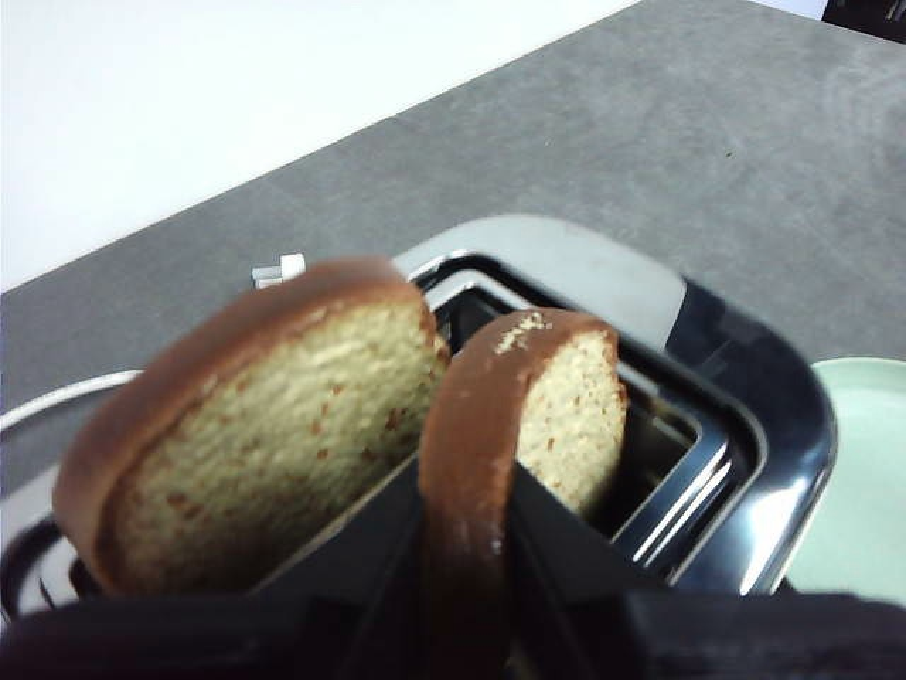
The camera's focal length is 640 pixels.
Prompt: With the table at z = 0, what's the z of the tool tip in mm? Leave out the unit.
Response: 217

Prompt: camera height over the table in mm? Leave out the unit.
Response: 333

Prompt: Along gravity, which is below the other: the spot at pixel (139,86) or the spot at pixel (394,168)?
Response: spot at pixel (394,168)

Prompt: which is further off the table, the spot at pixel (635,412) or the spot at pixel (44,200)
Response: spot at pixel (635,412)

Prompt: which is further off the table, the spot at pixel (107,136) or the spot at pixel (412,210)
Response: spot at pixel (107,136)

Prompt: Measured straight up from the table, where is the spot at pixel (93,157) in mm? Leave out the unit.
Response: 71

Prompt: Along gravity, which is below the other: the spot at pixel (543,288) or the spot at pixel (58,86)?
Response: spot at pixel (58,86)

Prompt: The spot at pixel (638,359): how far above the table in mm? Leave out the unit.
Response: 181

